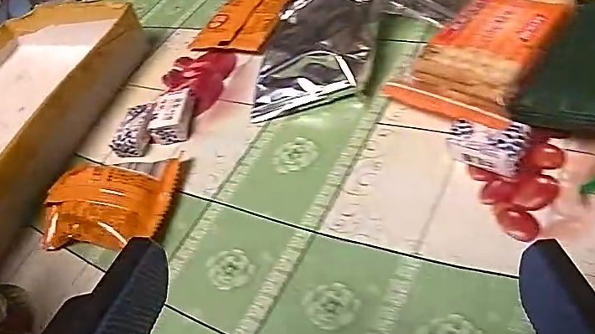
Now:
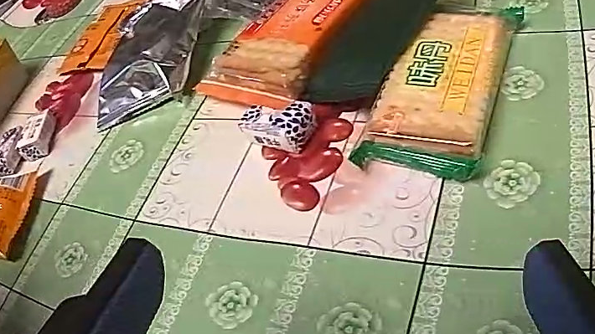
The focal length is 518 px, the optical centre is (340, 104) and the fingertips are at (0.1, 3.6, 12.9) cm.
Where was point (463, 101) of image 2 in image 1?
out of view
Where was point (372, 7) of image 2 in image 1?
[574, 30]
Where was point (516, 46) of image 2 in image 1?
out of view
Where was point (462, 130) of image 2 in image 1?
out of view
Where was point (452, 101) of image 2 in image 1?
out of view
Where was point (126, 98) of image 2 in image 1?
[293, 89]
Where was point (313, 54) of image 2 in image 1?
[526, 73]
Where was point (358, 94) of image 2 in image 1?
[582, 124]
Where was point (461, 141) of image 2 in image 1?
out of view
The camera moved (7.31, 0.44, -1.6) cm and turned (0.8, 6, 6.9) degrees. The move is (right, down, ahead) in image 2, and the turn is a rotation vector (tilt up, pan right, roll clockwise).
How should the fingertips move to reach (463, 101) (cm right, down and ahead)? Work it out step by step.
In image 1: out of view, so can't triangulate
Estimated depth ≈ 20.6 cm
Right of the camera = (x - centre x) · depth / focal length = (463 - 340) · 20.6 / 518 = 4.9 cm
Down from the camera = (y - centre y) · depth / focal length = (101 - 104) · 20.6 / 518 = -0.1 cm
From the fingertips = (right, down, depth) - fingertips = (4.9, -0.1, 20.6) - (0.1, 3.6, 12.9) = (4.8, -3.7, 7.7) cm
Between the fingers? no
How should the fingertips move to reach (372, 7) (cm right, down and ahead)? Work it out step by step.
In image 1: (574, 30)
Lens distortion: too large to triangulate
Estimated depth ≈ 26.9 cm
Right of the camera = (x - centre x) · depth / focal length = (372 - 340) · 26.9 / 518 = 1.7 cm
Down from the camera = (y - centre y) · depth / focal length = (7 - 104) · 26.9 / 518 = -5.0 cm
From the fingertips = (right, down, depth) - fingertips = (1.7, -5.0, 26.9) - (0.1, 3.6, 12.9) = (1.6, -8.6, 14.0) cm
Between the fingers? no
